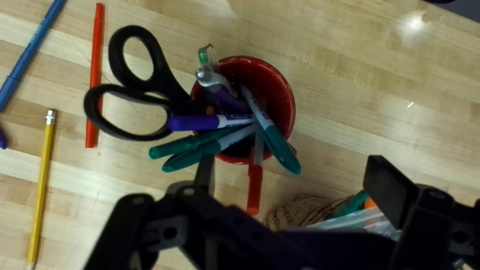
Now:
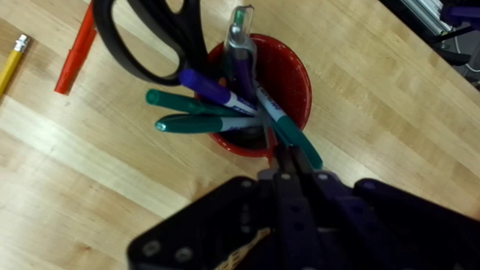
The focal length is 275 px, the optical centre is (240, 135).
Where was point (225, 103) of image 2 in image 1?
[218, 127]
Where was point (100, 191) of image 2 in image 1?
hidden
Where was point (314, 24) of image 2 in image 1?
[288, 17]
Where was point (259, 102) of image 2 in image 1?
[252, 112]
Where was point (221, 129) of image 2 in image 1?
[220, 149]
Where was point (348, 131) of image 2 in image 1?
[349, 106]
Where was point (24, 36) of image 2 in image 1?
[50, 111]
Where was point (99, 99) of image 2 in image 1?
[121, 143]
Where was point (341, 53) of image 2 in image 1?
[322, 34]
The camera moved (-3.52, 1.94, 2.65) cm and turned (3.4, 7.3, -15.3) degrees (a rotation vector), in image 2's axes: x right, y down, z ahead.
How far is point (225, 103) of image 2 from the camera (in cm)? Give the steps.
Match in image 1: (218, 127)
Lens distortion: small
Without the rotation = (218, 127) rotated by (-3.4, -7.3, 15.3) degrees = (183, 133)
Parallax in x = 183 - 225 = -42 px
Pixels from centre = 183 - 240 = -57 px
Depth = (focal length * move right - pixels from centre * move ahead) / parallax = (275 * (-3.52) - (-57) * 2.65) / (-42) = (-968 - (-151.05)) / (-42) = -816.95 / (-42) = 19.5 cm
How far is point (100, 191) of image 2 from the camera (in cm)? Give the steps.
Match in image 1: hidden, so can't triangulate
Depth ~ 25.1 cm
